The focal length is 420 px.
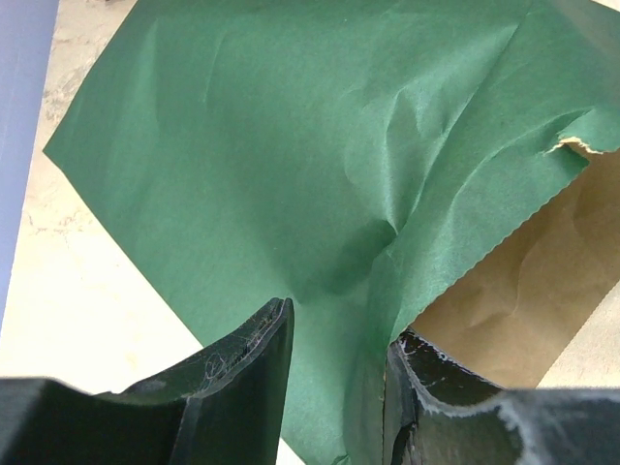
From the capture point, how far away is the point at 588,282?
25.2 cm

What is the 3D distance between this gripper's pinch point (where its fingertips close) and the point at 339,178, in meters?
0.071

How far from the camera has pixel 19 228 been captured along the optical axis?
48.9cm

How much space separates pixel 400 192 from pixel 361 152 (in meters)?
0.027

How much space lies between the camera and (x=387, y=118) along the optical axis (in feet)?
0.607

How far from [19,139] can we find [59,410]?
1.905ft

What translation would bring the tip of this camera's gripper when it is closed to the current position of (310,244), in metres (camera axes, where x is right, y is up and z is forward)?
(-0.007, 0.020, 0.058)

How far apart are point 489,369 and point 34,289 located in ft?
1.492

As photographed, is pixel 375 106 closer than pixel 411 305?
No

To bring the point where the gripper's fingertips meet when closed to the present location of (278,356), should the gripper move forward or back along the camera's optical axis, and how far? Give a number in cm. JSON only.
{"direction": "back", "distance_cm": 3.0}

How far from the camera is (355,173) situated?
19.2 centimetres

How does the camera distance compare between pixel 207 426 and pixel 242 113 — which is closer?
pixel 207 426

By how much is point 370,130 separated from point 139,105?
0.165m

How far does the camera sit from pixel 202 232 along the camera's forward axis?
24.6 centimetres

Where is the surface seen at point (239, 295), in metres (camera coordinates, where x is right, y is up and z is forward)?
(-0.037, -0.034, 0.230)

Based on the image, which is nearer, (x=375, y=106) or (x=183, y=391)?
(x=183, y=391)

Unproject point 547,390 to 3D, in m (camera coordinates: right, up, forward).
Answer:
(0.019, -0.013, 0.031)

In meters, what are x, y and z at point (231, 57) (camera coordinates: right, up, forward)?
(-0.043, 0.097, 0.238)

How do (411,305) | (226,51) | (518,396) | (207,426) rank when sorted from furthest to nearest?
(226,51)
(411,305)
(207,426)
(518,396)

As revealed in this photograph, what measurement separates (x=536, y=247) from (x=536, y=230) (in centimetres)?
1.1

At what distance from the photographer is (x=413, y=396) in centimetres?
6.5

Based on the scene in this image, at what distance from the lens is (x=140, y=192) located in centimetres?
27.2

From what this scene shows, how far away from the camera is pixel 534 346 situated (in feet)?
0.847

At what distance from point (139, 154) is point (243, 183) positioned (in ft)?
0.279

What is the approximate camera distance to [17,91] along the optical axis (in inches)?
20.04

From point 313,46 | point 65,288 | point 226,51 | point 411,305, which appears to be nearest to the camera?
point 411,305

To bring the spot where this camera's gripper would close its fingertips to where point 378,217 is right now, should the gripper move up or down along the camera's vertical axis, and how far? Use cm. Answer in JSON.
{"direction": "up", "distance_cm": 3.2}
